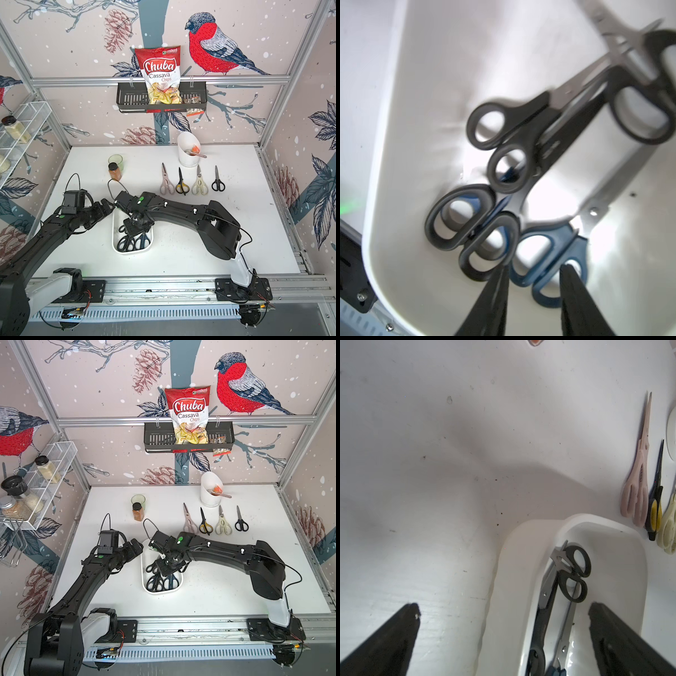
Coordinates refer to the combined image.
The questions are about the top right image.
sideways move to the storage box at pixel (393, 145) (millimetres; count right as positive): -72
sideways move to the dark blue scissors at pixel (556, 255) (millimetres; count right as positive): 20
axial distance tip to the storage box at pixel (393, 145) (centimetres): 2.9
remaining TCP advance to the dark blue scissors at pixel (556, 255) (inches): 1.6
